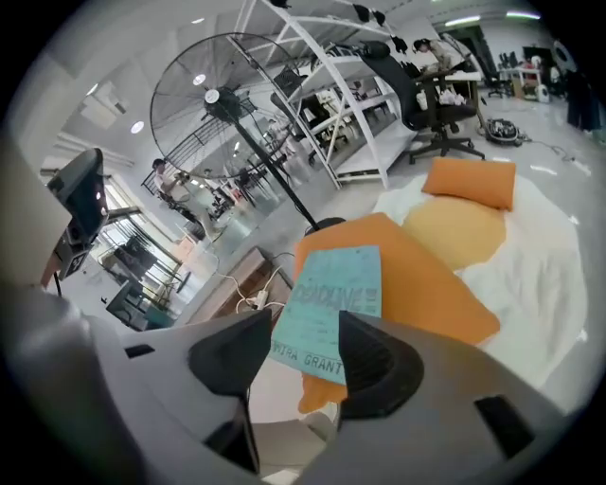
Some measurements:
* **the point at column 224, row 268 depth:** 4 ft
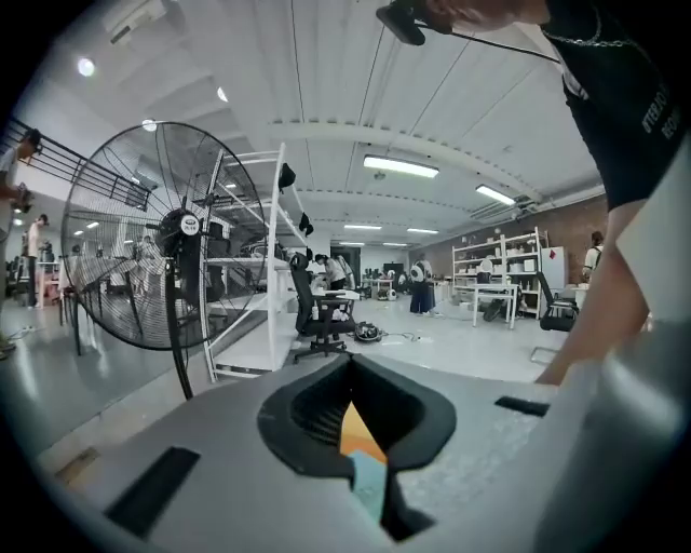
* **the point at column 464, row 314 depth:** 12 ft
